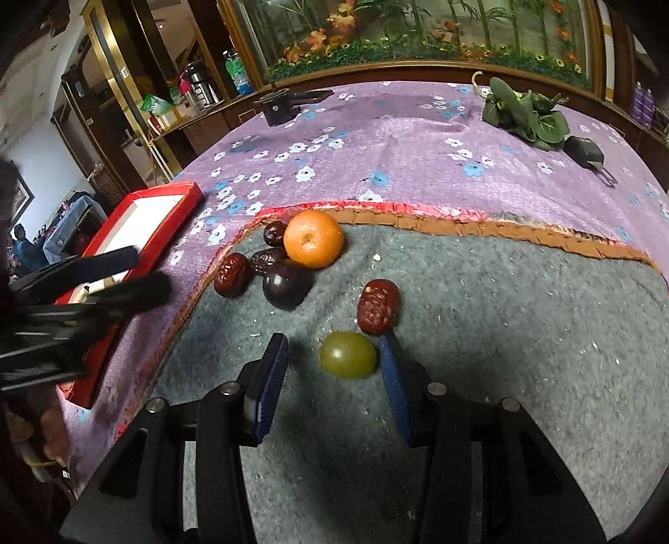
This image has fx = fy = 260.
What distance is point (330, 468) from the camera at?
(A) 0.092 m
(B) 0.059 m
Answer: A
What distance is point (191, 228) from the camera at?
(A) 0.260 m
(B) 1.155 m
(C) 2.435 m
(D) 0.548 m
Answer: A
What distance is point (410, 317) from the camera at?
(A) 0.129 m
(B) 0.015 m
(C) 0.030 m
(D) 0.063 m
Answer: A
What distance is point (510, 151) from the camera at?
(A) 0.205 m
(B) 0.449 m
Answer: A
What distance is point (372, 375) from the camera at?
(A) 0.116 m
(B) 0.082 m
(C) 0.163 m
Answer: A
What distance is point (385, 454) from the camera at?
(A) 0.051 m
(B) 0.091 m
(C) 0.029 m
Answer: B
